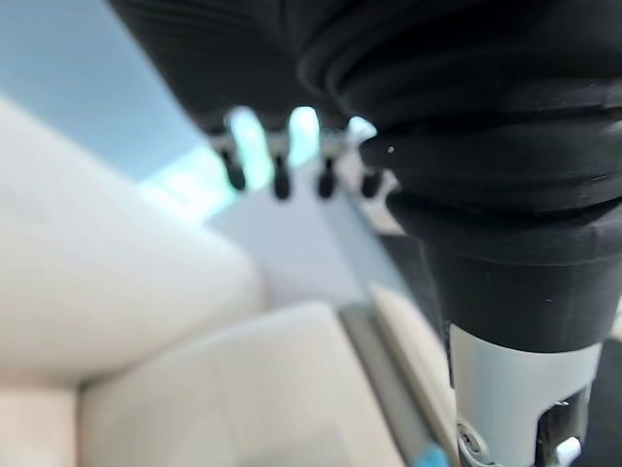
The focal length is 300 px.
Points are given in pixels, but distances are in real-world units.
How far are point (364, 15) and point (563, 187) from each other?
0.163ft

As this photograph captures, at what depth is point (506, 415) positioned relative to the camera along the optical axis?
10.4 cm

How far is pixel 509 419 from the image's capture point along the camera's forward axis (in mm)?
105

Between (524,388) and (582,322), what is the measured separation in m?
0.029

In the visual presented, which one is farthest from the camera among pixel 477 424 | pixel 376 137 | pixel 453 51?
pixel 477 424

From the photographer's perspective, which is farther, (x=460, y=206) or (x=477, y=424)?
(x=477, y=424)

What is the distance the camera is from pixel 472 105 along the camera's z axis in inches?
2.26

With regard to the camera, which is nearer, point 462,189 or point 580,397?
point 462,189

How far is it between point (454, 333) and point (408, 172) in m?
0.060

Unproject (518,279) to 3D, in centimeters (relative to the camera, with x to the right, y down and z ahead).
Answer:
(5.2, 0.7, 7.9)

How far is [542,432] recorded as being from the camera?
0.106 metres

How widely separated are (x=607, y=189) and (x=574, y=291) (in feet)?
0.093

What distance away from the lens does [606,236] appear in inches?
2.44

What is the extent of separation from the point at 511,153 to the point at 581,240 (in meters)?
0.025

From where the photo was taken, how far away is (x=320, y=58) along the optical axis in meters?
0.061

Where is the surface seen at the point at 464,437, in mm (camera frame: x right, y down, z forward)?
(65, 83, 135)

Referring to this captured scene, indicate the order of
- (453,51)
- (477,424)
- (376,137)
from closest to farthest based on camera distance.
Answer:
(453,51) < (376,137) < (477,424)

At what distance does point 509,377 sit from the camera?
3.81 inches

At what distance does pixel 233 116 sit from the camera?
9.8 cm

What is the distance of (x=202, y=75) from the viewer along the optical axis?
7.9 centimetres

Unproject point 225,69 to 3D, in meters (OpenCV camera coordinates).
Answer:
(-0.023, -0.046, 0.077)

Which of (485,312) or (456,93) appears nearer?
(456,93)

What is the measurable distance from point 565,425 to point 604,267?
0.210ft
